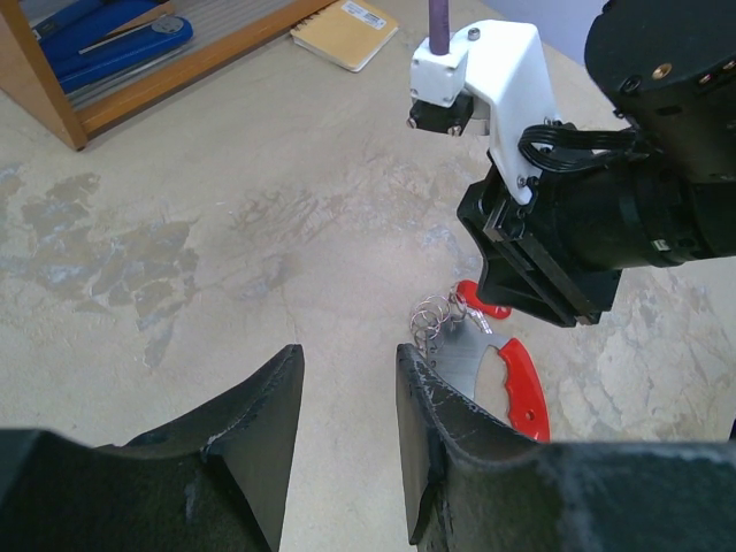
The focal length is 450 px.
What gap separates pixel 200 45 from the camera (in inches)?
17.09

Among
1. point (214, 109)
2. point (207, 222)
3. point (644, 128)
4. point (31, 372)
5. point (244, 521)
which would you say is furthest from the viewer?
point (214, 109)

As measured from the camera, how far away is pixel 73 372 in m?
0.284

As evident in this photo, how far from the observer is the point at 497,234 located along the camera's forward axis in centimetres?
20.1

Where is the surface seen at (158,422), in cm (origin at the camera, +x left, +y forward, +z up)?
(13.6, 28.0, -9.0)

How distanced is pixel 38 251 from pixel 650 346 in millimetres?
484

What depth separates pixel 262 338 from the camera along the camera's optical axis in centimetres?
31.7

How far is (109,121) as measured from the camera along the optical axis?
1.221 ft

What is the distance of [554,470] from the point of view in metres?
0.033

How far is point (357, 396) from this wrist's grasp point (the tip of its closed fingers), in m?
0.172

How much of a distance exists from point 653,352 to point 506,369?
139 millimetres

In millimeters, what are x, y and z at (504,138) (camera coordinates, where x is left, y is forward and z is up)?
(-53, 181, 57)

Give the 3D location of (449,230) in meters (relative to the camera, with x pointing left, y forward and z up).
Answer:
(-0.066, 0.393, 0.043)

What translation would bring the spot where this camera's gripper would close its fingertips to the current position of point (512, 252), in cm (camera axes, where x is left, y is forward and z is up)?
(-7.6, 7.1, 3.8)

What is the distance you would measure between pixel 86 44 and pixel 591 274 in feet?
1.391

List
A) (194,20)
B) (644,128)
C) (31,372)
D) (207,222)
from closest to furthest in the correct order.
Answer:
(644,128) < (31,372) < (207,222) < (194,20)

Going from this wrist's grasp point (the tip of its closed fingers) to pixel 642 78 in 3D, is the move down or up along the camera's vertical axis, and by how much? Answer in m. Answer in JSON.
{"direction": "up", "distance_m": 0.078}

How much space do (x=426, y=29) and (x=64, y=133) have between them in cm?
39.7

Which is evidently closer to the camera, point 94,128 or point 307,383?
point 307,383

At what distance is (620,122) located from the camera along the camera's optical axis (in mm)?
510

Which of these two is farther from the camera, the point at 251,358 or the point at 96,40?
the point at 96,40

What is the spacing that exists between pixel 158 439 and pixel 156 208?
0.321 meters

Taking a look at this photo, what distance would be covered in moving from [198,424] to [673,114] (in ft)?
0.453

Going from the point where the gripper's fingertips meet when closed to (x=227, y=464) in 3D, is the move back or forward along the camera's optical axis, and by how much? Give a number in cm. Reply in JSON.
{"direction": "back", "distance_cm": 8.4}

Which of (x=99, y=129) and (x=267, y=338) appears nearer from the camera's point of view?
(x=267, y=338)

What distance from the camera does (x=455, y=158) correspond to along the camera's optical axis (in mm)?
435

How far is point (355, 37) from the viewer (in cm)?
47.8
